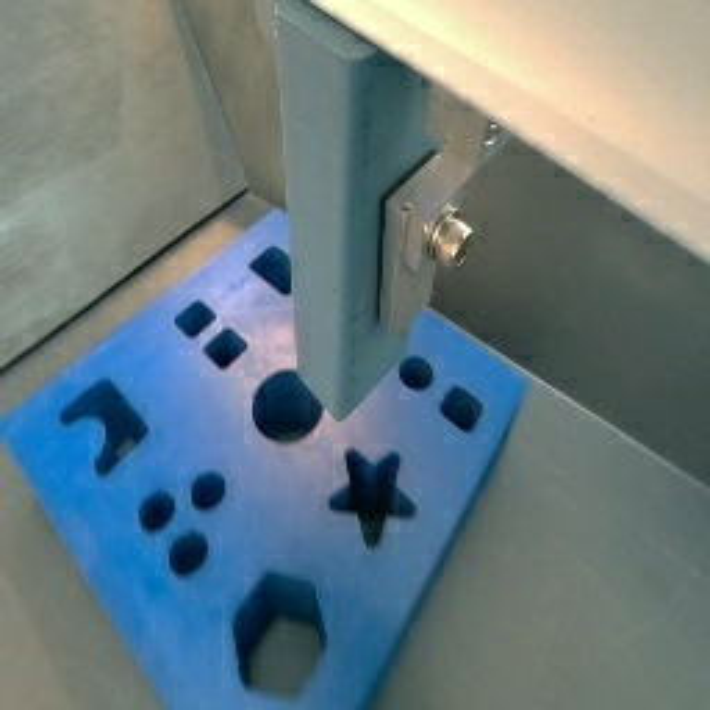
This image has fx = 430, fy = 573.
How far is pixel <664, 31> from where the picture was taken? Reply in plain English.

Looking through the camera, pixel <664, 31> is about 57 mm away.

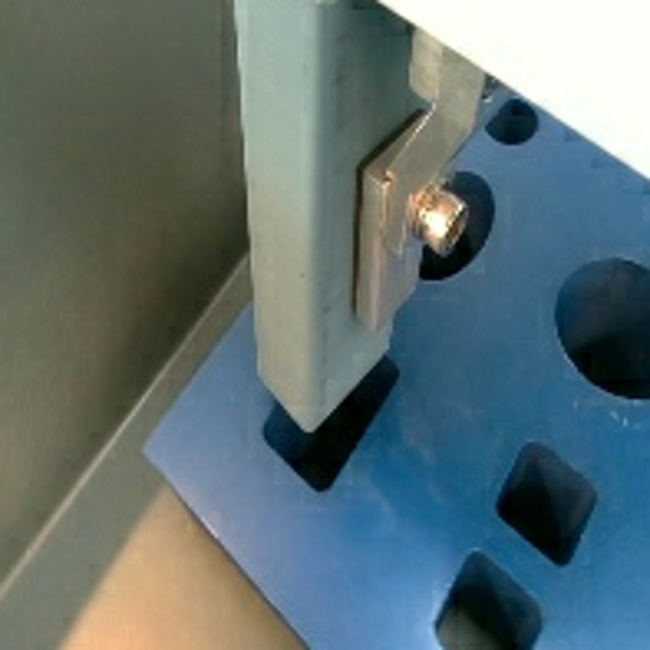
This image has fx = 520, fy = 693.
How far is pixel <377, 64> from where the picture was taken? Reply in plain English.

Looking through the camera, pixel <377, 64> is about 97 mm away.

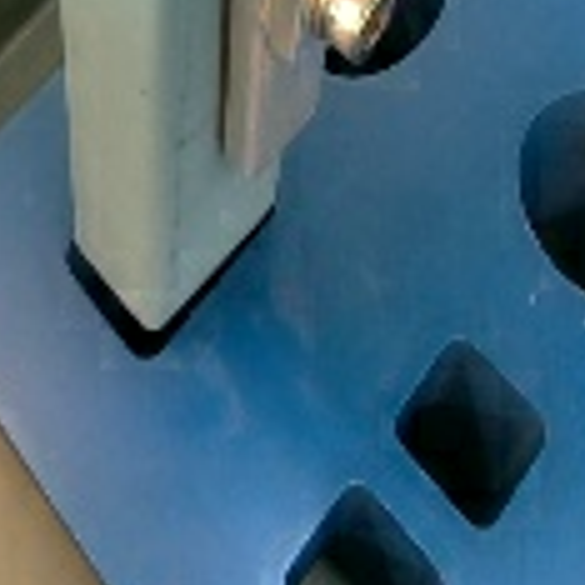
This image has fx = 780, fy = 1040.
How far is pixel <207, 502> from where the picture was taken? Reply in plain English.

Looking through the camera, pixel <207, 502> is about 148 mm away.

